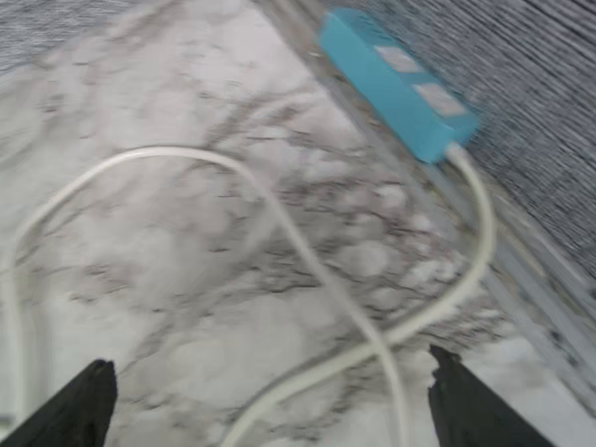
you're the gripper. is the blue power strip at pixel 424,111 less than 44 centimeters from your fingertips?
yes

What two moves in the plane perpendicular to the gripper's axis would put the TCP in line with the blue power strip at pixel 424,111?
10.8 centimeters to the right / 2.4 centimeters up

